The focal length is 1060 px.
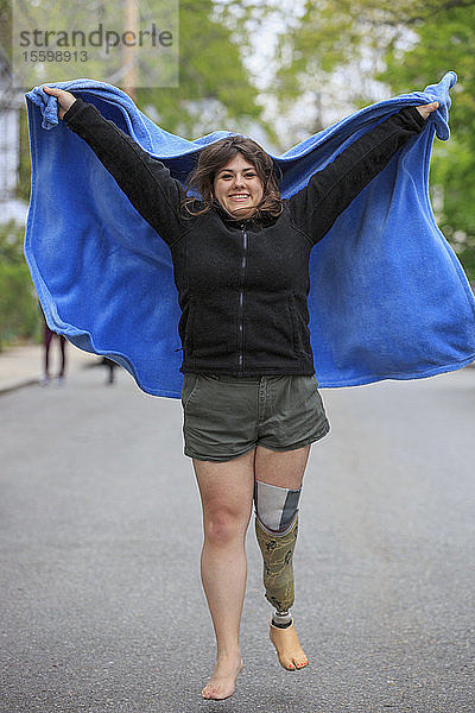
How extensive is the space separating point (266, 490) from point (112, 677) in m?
0.99

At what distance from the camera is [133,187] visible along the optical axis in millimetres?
3613

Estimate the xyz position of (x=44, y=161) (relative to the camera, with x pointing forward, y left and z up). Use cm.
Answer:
(421, 77, 78)

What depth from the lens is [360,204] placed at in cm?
416

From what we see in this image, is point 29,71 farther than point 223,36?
No

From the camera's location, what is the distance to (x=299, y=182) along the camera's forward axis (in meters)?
4.18

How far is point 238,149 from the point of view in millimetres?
3564

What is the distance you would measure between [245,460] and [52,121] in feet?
4.46

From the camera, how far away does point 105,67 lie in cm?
2350

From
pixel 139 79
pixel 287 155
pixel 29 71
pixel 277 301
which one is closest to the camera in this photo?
pixel 277 301

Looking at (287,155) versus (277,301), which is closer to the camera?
(277,301)

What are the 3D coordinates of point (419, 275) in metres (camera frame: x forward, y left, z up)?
(4.11, -0.71, 0.32)

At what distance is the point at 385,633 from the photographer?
445 cm

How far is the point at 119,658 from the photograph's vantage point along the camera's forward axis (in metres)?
4.12

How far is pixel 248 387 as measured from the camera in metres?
3.46

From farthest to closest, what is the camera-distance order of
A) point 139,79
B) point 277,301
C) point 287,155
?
1. point 139,79
2. point 287,155
3. point 277,301

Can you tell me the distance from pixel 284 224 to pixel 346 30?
47.8 feet

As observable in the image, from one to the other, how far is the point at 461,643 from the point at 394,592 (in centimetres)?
81

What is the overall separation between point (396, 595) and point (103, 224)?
2.26 metres

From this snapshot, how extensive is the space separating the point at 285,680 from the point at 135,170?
75.7 inches

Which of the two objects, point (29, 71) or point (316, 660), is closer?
point (316, 660)

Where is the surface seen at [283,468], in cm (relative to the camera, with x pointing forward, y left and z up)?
(354, -15, -37)

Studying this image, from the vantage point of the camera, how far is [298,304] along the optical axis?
3.54 metres
